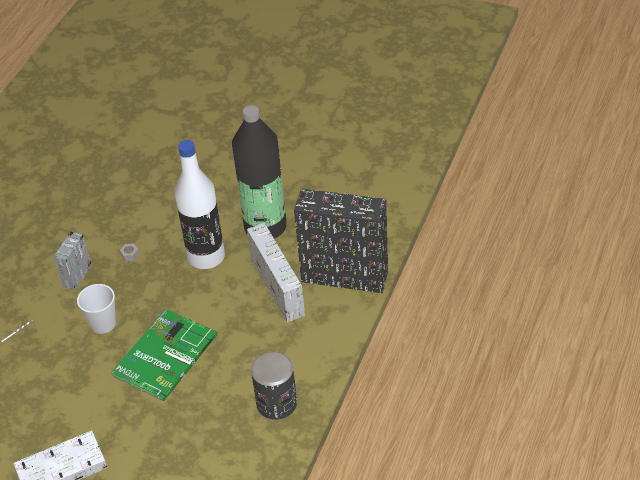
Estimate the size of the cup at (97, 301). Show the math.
True size ≈ 9.1 cm
Edges: (89, 286), (111, 329)
Size in pixels = √((111 − 89)² + (329 − 286)²) = 48 px
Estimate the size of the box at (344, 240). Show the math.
True size ≈ 17.3 cm
Edges: (296, 235), (387, 246)
Size in pixels = √((387 − 296)² + (246 − 235)²) = 92 px
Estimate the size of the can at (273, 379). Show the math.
True size ≈ 12.4 cm
Edges: (269, 352), (279, 418)
Size in pixels = √((279 − 269)² + (418 − 352)²) = 67 px
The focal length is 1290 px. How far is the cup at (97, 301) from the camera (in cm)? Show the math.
Distance from the camera = focal length × true size ÷ size in pixels = 1290 × 9.1 ÷ 48 = 244.6 cm
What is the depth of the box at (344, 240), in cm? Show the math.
Distance from the camera = focal length × true size ÷ size in pixels = 1290 × 17.3 ÷ 92 = 242.6 cm
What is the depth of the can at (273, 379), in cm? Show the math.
Distance from the camera = focal length × true size ÷ size in pixels = 1290 × 12.4 ÷ 67 = 238.7 cm
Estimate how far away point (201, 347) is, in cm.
241.3
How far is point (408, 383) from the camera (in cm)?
345.2
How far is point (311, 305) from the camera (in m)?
2.482
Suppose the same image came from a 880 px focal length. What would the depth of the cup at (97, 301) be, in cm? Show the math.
Distance from the camera = focal length × true size ÷ size in pixels = 880 × 9.1 ÷ 48 = 166.8 cm
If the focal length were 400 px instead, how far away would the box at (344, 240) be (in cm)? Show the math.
Distance from the camera = focal length × true size ÷ size in pixels = 400 × 17.3 ÷ 92 = 75.2 cm
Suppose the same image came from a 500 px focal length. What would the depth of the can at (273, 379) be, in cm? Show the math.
Distance from the camera = focal length × true size ÷ size in pixels = 500 × 12.4 ÷ 67 = 92.5 cm
